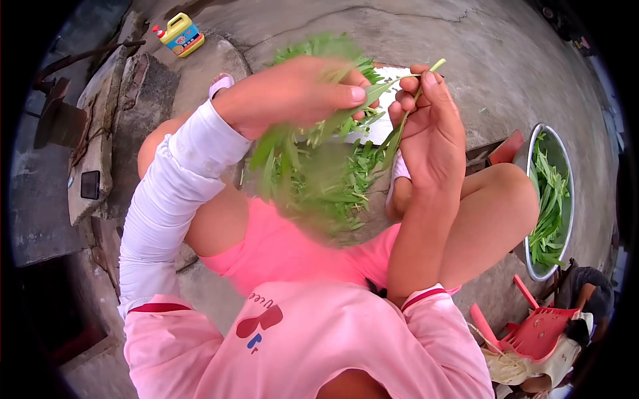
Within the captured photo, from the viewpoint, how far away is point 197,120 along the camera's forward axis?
0.409 feet

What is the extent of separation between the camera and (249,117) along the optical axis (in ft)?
0.444

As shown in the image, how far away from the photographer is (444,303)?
222 mm

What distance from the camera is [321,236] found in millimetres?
636

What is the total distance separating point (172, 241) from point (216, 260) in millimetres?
119

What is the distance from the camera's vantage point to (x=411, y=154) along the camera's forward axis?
0.623 feet

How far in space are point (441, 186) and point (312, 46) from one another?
0.555m

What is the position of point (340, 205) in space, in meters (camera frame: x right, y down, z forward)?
(0.064, 0.016, 0.637)

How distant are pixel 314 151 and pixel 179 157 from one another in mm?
511

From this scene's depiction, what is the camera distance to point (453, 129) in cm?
13.9

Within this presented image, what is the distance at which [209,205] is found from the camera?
0.262m

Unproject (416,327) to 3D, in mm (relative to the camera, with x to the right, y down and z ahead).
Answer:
(121, 160, 198)

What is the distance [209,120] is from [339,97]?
101 mm

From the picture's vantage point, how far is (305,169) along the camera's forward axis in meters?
0.624

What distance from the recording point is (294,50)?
475 mm

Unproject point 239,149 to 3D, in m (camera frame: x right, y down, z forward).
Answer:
(-0.074, -0.047, 0.172)
